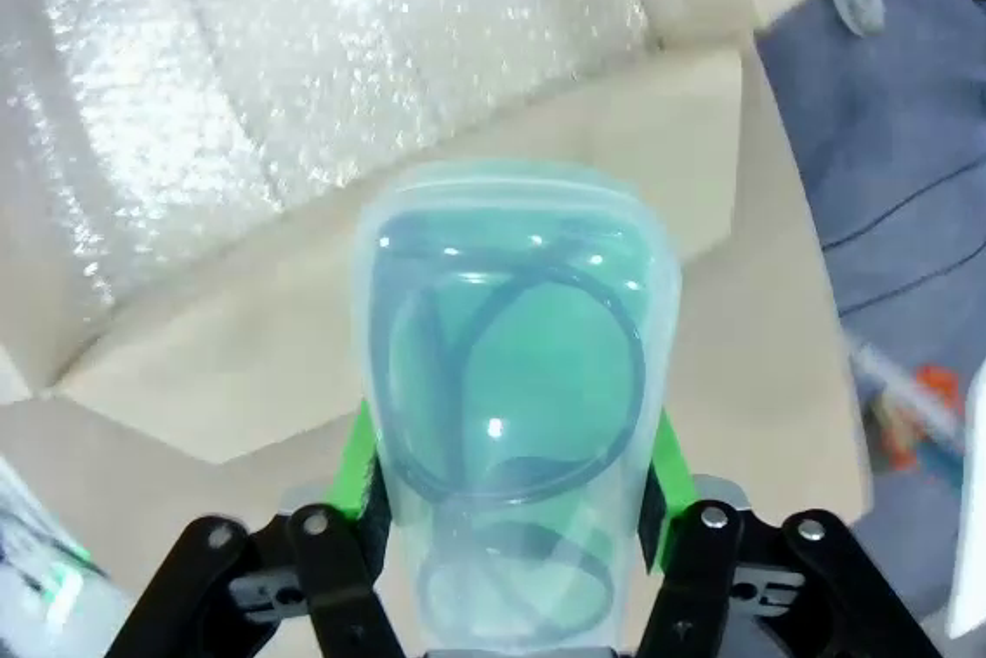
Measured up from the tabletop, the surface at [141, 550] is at 0 millimetres.
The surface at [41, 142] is 19 millimetres above the tabletop.
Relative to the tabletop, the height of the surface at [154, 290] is 22 millimetres.
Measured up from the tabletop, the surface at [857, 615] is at 289 millimetres.
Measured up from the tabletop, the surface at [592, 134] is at 92 millimetres.
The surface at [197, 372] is 85 millimetres above the tabletop.
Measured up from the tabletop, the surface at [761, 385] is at 0 millimetres.
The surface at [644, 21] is 16 millimetres above the tabletop.
